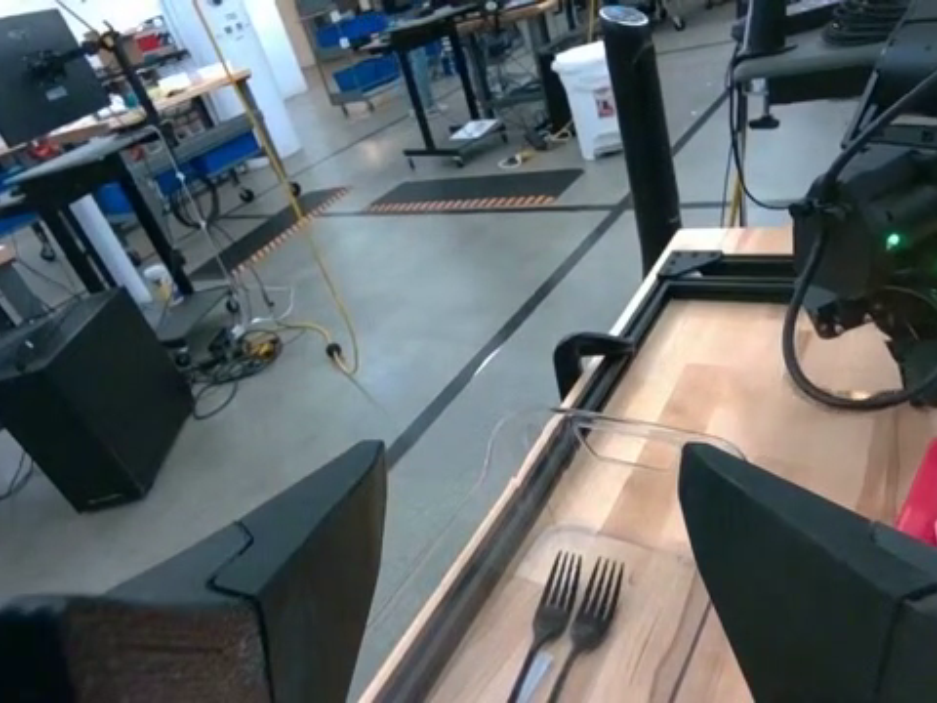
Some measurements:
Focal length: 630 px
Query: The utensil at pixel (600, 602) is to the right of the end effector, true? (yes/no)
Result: yes
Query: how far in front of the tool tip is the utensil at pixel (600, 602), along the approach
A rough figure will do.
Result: 24 cm.
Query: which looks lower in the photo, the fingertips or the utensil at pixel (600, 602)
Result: The utensil at pixel (600, 602).
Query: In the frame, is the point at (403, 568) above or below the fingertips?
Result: Below.
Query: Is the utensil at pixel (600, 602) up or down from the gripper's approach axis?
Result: Down.
